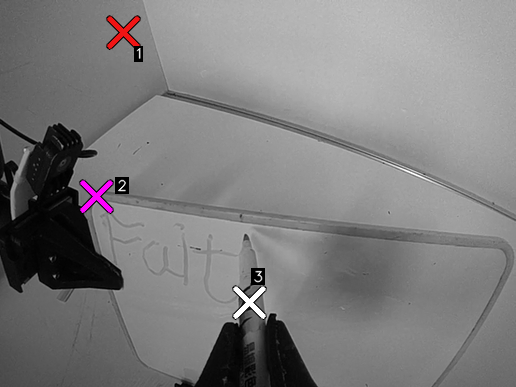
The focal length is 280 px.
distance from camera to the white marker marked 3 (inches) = 4.0
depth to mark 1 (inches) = 22.5
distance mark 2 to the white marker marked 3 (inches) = 5.7
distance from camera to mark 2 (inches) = 7.2
